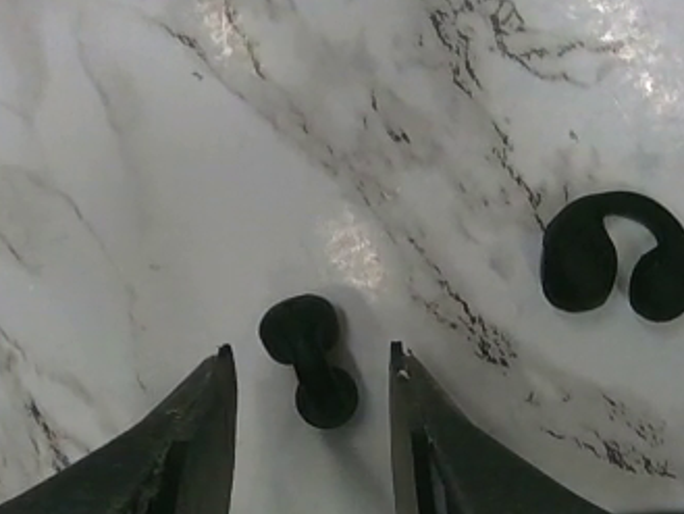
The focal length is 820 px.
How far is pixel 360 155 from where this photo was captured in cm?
16.3

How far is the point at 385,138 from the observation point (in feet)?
0.53

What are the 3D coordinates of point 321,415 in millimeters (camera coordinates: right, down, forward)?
(-4, 31, 161)

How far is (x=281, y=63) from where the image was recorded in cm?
16.7

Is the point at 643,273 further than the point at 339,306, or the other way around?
the point at 339,306

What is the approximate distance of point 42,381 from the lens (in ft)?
0.63

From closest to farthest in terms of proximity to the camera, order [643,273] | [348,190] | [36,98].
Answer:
[643,273] → [348,190] → [36,98]

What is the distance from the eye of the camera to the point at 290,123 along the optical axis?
6.58 inches

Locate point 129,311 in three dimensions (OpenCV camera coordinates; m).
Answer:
(-0.047, 0.012, 0.182)

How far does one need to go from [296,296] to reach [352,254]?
0.047ft

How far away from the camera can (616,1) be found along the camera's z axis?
146 mm

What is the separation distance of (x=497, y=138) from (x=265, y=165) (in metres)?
0.05

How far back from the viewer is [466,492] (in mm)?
85

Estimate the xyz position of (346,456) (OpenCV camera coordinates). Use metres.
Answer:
(0.001, 0.041, 0.169)

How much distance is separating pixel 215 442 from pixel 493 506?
5.2cm

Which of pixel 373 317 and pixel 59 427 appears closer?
pixel 373 317

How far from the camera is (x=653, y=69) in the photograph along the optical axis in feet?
0.48

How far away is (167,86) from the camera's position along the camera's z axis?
0.17 metres

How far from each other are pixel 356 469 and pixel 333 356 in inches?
0.94

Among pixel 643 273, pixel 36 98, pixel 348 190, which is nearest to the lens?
pixel 643 273

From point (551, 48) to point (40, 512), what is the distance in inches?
4.59

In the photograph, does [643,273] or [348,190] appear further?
[348,190]

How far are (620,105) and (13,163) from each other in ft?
0.44
